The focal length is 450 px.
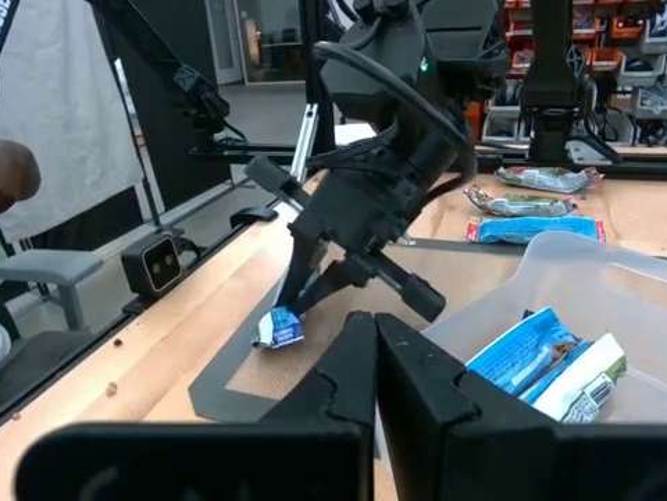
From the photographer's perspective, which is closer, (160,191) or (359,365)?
(359,365)

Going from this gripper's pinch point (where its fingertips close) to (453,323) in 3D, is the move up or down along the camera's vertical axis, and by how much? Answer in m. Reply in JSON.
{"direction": "down", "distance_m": 0.027}

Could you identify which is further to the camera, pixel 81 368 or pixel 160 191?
pixel 160 191

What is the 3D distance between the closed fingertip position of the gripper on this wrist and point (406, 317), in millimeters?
278

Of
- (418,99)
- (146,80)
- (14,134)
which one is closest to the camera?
(418,99)

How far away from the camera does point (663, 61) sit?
202.4 cm

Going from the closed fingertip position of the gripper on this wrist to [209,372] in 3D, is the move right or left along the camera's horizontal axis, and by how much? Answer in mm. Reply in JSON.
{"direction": "left", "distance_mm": 101}

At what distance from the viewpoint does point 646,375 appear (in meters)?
0.30

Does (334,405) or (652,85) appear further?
(652,85)

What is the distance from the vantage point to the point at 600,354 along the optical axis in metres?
0.27

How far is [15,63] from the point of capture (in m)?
1.91

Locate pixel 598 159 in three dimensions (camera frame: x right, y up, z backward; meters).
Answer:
(0.389, 0.134, -0.664)

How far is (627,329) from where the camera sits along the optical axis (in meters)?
0.31

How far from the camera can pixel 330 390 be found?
0.07 meters

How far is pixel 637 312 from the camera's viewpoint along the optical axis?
11.82 inches

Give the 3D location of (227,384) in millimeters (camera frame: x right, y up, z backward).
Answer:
(-75, -95, -317)

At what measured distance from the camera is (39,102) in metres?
2.03

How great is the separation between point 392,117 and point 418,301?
0.411ft

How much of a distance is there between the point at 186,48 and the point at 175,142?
0.65 metres

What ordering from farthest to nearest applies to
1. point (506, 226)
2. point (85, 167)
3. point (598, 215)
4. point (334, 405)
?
point (85, 167), point (598, 215), point (506, 226), point (334, 405)

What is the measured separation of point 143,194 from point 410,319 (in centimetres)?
279.0

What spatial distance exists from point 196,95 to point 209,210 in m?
2.53

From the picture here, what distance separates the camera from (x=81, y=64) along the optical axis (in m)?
2.22

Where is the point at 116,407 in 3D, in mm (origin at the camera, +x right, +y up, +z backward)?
(-149, -107, -304)

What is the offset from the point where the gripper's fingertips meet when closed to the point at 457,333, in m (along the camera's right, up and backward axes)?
(0.071, -0.034, -0.184)

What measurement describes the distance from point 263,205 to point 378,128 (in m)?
0.36

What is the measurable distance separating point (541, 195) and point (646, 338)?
0.33 metres
